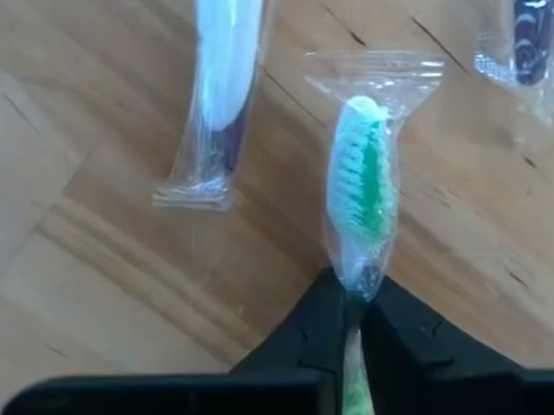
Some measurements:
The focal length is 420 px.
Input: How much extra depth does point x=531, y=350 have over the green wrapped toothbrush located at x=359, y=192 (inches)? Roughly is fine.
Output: Approximately 1 in.
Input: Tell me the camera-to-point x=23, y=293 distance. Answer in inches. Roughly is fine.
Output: Approximately 4 in.
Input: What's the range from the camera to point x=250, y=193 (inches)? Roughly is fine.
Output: Approximately 4 in.
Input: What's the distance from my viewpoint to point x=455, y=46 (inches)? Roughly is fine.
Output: Approximately 4 in.
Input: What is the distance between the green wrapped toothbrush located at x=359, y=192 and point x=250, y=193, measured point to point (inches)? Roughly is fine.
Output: Approximately 1 in.
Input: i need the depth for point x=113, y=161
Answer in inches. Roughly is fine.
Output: Approximately 4 in.
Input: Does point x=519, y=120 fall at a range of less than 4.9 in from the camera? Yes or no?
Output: Yes.
